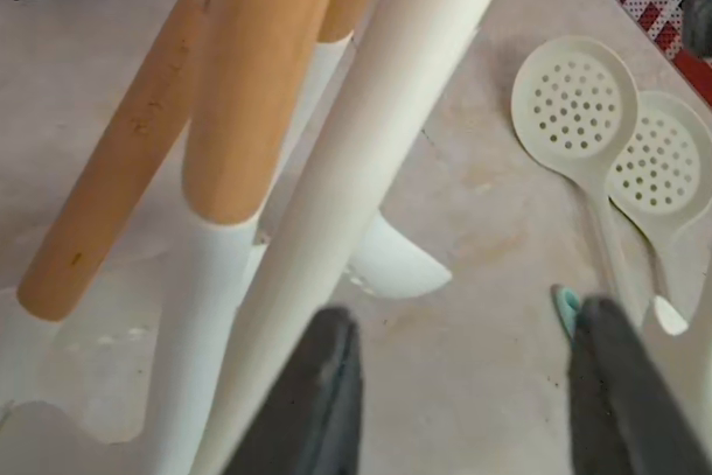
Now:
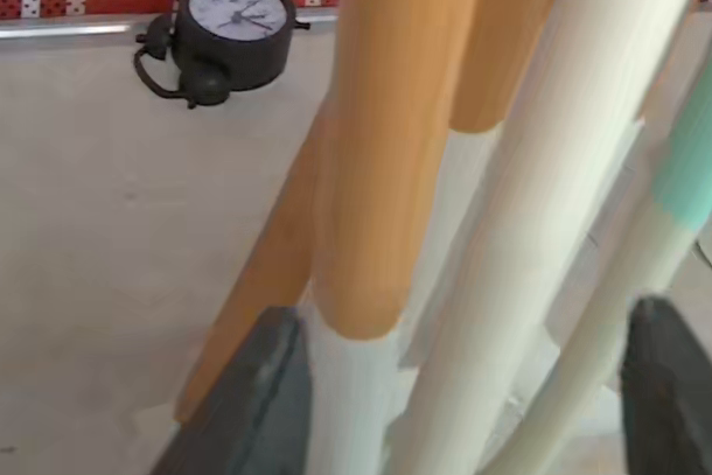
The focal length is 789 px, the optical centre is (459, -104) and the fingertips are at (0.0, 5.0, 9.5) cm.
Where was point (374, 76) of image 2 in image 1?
[252, 0]
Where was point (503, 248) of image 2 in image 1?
[353, 145]
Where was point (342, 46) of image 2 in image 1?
out of view
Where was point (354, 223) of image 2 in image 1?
[224, 127]
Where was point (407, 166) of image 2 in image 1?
[278, 78]
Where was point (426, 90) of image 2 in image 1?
[299, 14]
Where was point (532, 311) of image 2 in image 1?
[373, 197]
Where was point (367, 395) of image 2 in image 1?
[222, 269]
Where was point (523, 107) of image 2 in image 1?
[378, 25]
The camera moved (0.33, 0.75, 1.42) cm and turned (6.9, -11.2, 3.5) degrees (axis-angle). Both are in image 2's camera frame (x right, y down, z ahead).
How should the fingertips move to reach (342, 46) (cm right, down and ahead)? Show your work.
In image 1: out of view, so can't triangulate
Estimated depth ≈ 10.2 cm
Right of the camera = (x − centre x) × depth ÷ focal length = (342 − 459) × 10.2 ÷ 789 = -1.5 cm
Down from the camera = (y − centre y) × depth ÷ focal length = (46 − (-104)) × 10.2 ÷ 789 = 1.9 cm
From the fingertips = (right, down, depth) − fingertips = (-1.5, 1.9, 10.2) − (0.0, 5.0, 9.5) = (-1.5, -3.1, 0.7) cm
Between the fingers? no
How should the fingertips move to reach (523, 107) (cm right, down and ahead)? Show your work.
In image 1: (378, 25)
Lens distortion: small, but non-square pixels can throw off triangulation
Estimated depth ≈ 12.8 cm
Right of the camera ≈ 1.0 cm
Down from the camera ≈ 3.2 cm
From the fingertips = (right, down, depth) − fingertips = (1.0, 3.2, 12.8) − (0.0, 5.0, 9.5) = (1.0, -1.8, 3.3) cm
Between the fingers? no
